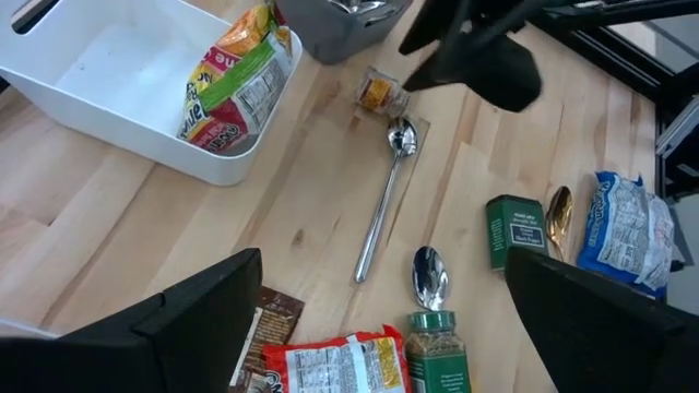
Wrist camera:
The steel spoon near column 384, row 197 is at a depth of 37.4 cm.
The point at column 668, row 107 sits 58.2 cm from the camera.
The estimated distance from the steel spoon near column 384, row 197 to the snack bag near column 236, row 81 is 19.0 cm.
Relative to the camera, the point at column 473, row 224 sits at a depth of 40.0 cm.
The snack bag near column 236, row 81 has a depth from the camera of 24.4 cm.
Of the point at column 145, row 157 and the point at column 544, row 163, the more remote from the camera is the point at column 544, row 163.
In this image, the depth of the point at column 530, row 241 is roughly 37.8 cm.
